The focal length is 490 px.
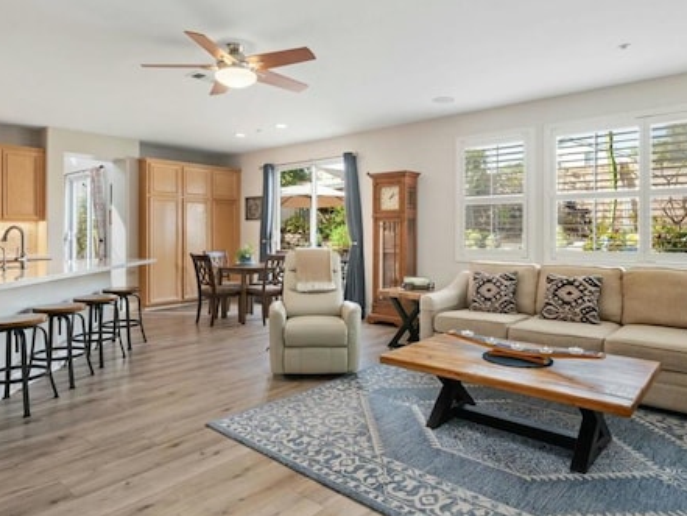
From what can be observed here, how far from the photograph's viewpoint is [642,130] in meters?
4.67

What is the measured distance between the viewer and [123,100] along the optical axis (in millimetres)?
5179

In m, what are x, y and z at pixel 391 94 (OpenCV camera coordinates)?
(0.50, -1.72, 5.01)

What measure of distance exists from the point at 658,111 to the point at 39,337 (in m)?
6.05

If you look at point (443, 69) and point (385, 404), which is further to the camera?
point (443, 69)

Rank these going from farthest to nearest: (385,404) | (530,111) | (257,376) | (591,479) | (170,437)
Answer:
1. (530,111)
2. (257,376)
3. (385,404)
4. (170,437)
5. (591,479)

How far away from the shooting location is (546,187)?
5.26 metres

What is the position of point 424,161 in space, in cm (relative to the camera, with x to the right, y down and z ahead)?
(104, -126, 625)

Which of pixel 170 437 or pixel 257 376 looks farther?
pixel 257 376

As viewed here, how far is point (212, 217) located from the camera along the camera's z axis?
27.7 ft

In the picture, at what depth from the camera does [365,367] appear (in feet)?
14.6

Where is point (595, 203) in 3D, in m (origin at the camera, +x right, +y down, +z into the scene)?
(2.57, -0.57, 5.01)

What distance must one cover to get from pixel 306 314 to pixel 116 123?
402cm

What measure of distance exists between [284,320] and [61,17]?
108 inches

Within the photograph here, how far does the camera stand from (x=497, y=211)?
224 inches

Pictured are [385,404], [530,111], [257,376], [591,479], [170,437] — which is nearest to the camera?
[591,479]

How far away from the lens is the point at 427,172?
6221 mm

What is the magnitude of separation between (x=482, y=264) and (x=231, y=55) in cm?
322

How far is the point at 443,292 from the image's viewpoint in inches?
192

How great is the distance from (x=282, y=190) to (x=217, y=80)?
463 cm

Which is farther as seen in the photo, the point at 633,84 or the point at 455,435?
the point at 633,84

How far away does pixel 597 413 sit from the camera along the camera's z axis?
8.67 feet

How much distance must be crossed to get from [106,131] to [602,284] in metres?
6.52
